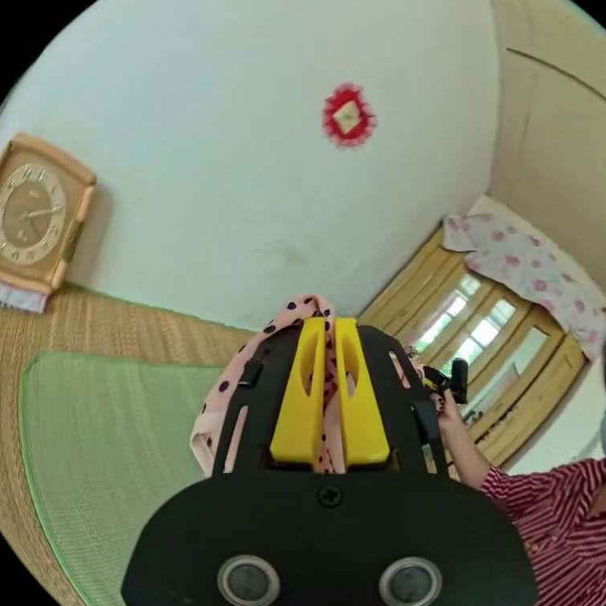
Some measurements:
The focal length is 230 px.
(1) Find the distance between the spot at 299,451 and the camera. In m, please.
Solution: It's 0.059 m away.
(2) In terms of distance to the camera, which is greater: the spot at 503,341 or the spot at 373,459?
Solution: The farther one is the spot at 503,341.
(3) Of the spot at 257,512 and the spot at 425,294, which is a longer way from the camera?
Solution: Looks like the spot at 425,294.
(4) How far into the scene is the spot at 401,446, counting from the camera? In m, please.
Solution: 0.056 m, roughly.
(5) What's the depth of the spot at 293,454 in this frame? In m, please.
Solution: It's 0.059 m away.
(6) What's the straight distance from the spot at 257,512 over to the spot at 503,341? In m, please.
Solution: Approximately 2.163 m.
